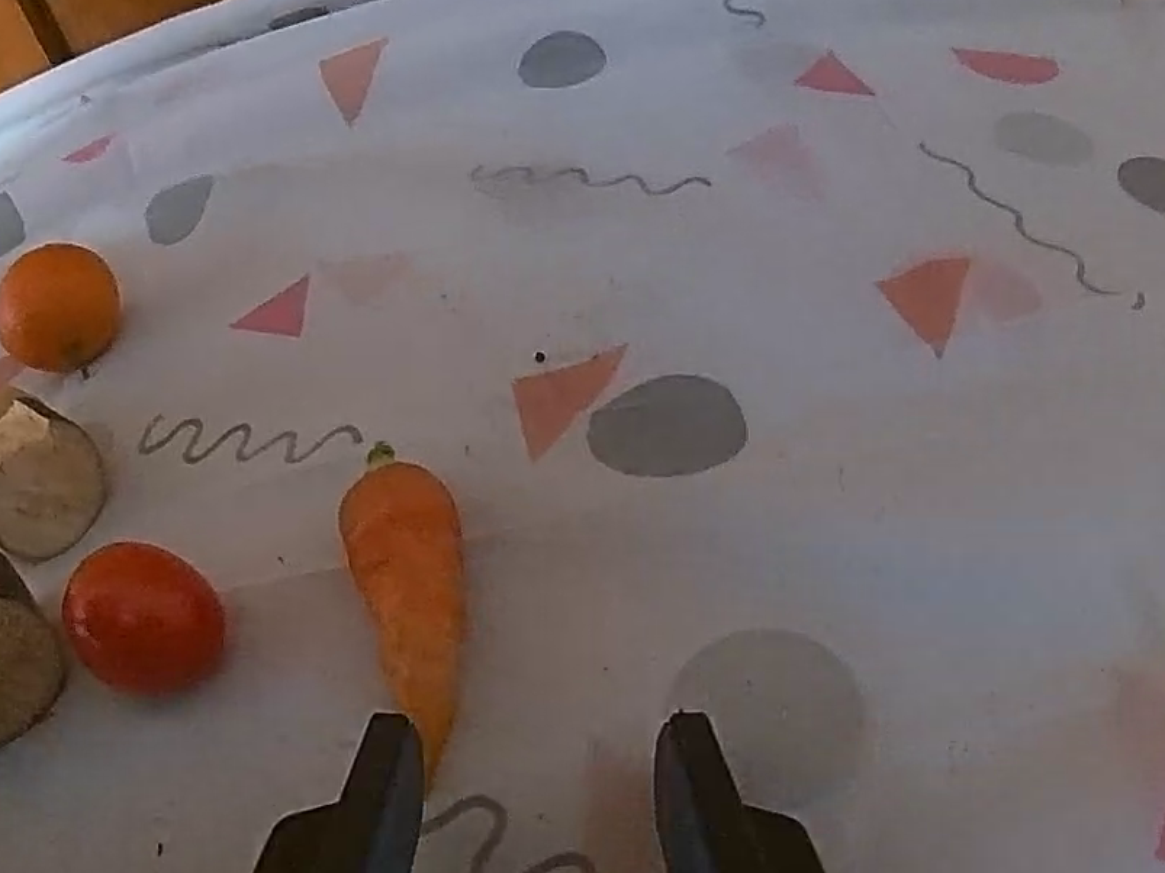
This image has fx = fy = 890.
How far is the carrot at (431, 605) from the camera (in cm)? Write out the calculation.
True size ≈ 1.7 cm
Edge pixels: (369, 623), (467, 596)
Size in the image = √((467 - 369)² + (623 - 596)²) = 102 px
Distance from the camera = focal length × true size / size in the image = 890 × 1.7 / 102 = 14.8 cm
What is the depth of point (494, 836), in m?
0.126
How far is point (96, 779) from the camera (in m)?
0.146
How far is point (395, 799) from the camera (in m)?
0.099
